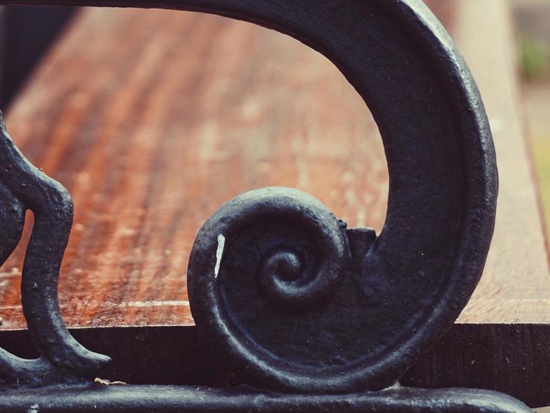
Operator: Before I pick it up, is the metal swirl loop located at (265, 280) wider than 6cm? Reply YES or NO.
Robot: YES.
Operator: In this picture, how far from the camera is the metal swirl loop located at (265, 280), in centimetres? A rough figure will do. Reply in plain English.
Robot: The z-distance from the camera to the metal swirl loop located at (265, 280) is 90cm.
